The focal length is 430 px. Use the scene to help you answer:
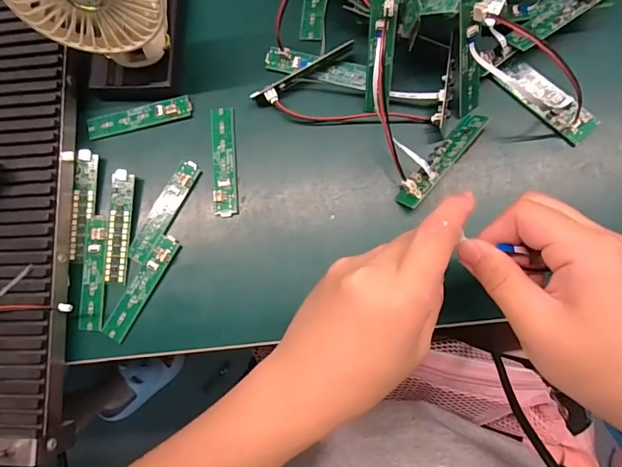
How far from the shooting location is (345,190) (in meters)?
0.32

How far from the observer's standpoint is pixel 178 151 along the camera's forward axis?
34.0 centimetres

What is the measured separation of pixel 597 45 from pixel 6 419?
1.596ft

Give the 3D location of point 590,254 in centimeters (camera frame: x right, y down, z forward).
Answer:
(11.7, 0.9, 18.1)

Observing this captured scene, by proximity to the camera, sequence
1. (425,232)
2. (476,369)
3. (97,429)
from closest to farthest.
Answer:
(425,232)
(476,369)
(97,429)

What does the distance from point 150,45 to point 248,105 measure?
0.08 metres

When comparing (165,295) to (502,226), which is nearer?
(502,226)

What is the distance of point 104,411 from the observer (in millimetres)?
923

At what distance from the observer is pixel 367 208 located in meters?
0.32

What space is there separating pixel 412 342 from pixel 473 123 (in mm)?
183

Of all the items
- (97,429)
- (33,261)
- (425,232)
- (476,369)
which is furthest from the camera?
(97,429)

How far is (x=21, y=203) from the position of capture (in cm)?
30.9

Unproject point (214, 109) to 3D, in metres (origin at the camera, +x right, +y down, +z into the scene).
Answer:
(-0.075, -0.097, 0.337)

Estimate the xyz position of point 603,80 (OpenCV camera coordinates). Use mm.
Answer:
(213, -112, 316)

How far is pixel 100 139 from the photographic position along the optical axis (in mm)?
340

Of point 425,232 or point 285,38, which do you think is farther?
point 285,38

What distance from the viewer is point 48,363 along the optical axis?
0.975 feet

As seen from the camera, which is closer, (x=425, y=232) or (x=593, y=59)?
(x=425, y=232)

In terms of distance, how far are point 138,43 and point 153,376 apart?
83.1 cm

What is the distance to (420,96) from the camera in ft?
1.02

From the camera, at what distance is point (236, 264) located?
1.059ft

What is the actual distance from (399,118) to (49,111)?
255 mm

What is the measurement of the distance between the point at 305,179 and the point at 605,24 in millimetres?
245
